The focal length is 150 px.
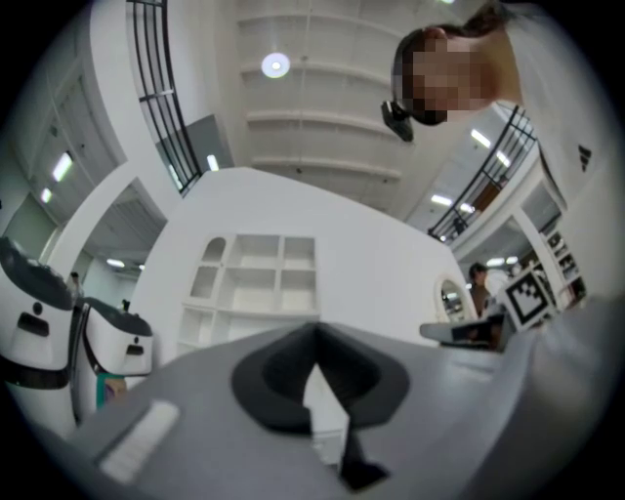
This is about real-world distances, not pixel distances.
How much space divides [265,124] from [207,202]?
12.089 feet

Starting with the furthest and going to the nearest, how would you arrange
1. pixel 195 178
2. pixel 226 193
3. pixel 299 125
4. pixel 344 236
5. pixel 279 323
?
pixel 299 125 → pixel 195 178 → pixel 226 193 → pixel 344 236 → pixel 279 323

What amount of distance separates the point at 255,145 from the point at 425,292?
5665 mm

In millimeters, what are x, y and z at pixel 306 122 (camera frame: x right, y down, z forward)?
(-222, -3863, 3582)

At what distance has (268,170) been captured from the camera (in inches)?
182.60

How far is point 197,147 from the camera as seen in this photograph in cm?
274.5

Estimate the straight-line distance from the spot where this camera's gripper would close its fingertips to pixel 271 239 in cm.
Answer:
116.9

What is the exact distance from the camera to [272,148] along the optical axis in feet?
13.717

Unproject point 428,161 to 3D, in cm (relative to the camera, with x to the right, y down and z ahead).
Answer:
(393.6, -307.6, 382.5)

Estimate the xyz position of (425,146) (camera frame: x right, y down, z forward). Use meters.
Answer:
(3.811, -3.558, 3.665)

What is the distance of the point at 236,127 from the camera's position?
2934 millimetres

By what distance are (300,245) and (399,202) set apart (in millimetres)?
6031

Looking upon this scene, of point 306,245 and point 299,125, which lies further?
point 299,125

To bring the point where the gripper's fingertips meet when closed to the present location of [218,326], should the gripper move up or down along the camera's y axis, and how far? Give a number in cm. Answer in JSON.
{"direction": "down", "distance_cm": 44.6}

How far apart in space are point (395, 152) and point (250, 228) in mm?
5619

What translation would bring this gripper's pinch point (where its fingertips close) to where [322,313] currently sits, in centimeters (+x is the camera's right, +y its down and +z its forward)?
(6.4, 43.9, 98.1)

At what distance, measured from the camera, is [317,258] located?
3.608ft

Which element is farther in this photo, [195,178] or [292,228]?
[195,178]

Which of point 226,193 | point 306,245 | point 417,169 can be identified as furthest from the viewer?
point 417,169

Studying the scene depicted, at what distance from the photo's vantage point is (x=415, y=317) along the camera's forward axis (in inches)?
44.09

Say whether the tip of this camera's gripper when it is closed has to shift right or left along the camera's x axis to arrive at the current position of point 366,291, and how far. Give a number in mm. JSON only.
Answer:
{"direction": "right", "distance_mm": 459}

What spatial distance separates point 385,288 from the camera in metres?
1.255

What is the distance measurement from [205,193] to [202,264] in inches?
56.95

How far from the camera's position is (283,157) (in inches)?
175.67

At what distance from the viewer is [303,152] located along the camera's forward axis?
172.08 inches

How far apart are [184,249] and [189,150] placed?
1.871 metres
